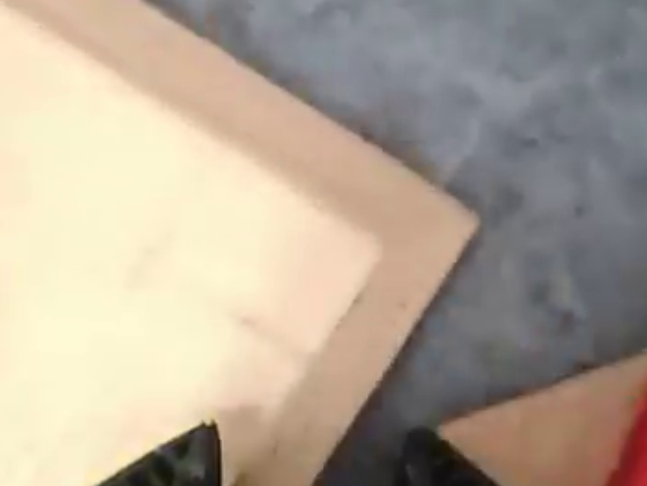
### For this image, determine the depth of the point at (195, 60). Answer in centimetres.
12.7

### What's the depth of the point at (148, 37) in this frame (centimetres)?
12.8

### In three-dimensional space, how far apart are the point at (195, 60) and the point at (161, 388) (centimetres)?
5.0

